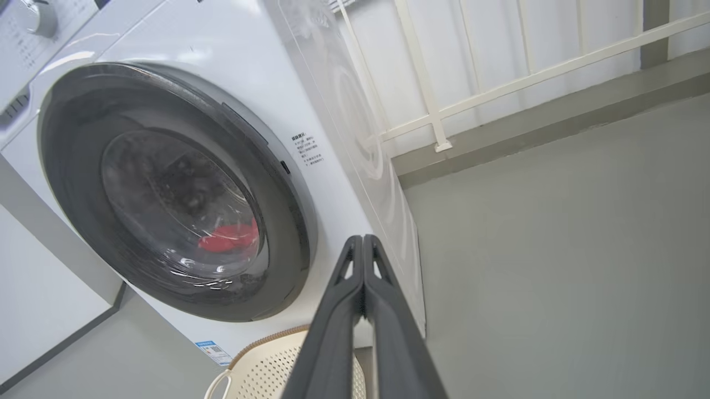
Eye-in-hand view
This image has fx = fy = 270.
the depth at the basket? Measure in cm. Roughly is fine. 59 centimetres.
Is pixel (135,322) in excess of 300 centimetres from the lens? No.
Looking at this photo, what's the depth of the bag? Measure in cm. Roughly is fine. Not in frame.
